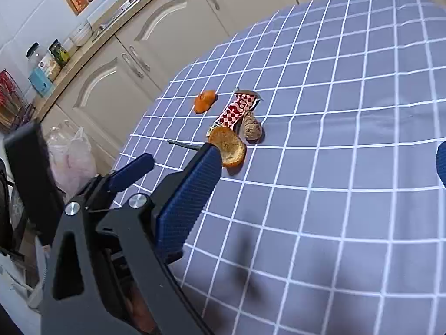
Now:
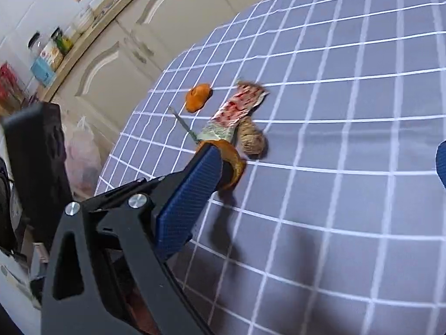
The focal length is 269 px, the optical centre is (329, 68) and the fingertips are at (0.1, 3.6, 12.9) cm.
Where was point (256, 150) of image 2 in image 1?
[256, 135]
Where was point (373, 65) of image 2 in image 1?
[345, 74]
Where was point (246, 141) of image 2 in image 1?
[248, 128]
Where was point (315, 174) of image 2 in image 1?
[300, 151]
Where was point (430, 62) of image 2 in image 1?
[388, 70]
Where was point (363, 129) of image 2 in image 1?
[335, 117]
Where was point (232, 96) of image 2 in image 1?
[233, 102]
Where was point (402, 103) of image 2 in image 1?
[365, 99]
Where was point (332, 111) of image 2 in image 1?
[313, 107]
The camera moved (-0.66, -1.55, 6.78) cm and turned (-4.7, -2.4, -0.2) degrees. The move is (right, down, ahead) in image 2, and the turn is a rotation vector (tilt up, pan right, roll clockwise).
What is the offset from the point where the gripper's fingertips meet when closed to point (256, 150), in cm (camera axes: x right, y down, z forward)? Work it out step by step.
Match in image 1: (256, 135)
Lens distortion: small
Corrected for the turn = (256, 135) rotated by (4.7, 2.4, 0.2) degrees = (269, 111)
Disparity in y = 111 − 150 = -39 px
Pixels from centre = 111 − 68 = 43 px
Depth = (focal length × move down − pixels from centre × move ahead) ÷ disparity = (269 × (-1.55) − 43 × 6.78) ÷ (-39) = (-416.95 − 291.54) ÷ (-39) = -708.49 ÷ (-39) = 18.2 cm
Right of the camera ≈ -5.3 cm
Down from the camera ≈ 5.8 cm
From the fingertips = (right, down, depth) − fingertips = (-5.3, 5.8, 18.2) − (0.1, 3.6, 12.9) = (-5.4, 2.2, 5.3) cm
Would closing now pinch that exact spot? no
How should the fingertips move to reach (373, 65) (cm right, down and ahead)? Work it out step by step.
Match in image 1: (345, 74)
Lens distortion: small
Corrected for the turn = (345, 74) rotated by (4.7, 2.4, 0.2) degrees = (356, 52)
Disparity in x = 356 − 373 = -17 px
Pixels from centre = 356 − 329 = 27 px
Depth = (focal length × move right − pixels from centre × move ahead) ÷ disparity = (269 × (-0.66) − 27 × 6.78) ÷ (-17) = (-177.54 − 183.06) ÷ (-17) = -360.6 ÷ (-17) = 21.2 cm
Right of the camera = (x − centre x) × depth ÷ focal length = (373 − 329) × 21.2 ÷ 269 = 3.5 cm
Down from the camera = (y − centre y) × depth ÷ focal length = (65 − 68) × 21.2 ÷ 269 = -0.2 cm
From the fingertips = (right, down, depth) − fingertips = (3.5, -0.2, 21.2) − (0.1, 3.6, 12.9) = (3.4, -3.8, 8.3) cm
Would closing now pinch that exact spot? no
